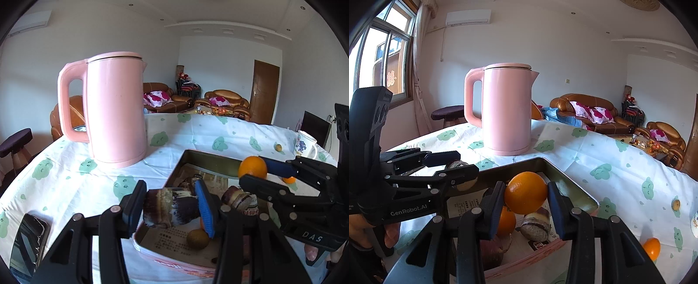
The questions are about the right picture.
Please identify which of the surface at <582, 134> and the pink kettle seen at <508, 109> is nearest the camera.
The pink kettle seen at <508, 109>
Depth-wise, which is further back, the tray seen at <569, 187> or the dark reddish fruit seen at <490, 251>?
The tray
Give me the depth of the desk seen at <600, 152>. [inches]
12.6 inches
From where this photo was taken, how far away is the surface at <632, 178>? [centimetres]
25.4 centimetres
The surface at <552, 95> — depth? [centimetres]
258.1 centimetres
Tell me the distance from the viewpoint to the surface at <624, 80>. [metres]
2.974 metres
